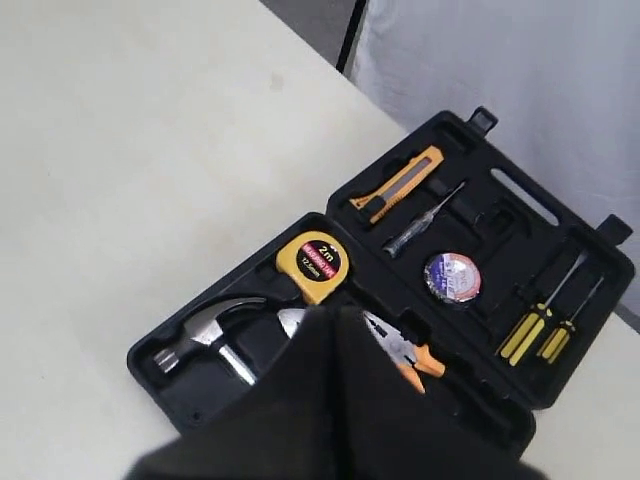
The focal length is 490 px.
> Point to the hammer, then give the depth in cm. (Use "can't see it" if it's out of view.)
(204, 330), 39.4cm
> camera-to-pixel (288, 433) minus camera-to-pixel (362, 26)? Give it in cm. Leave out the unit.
-97.2
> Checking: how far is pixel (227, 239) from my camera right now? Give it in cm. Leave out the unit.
46.6
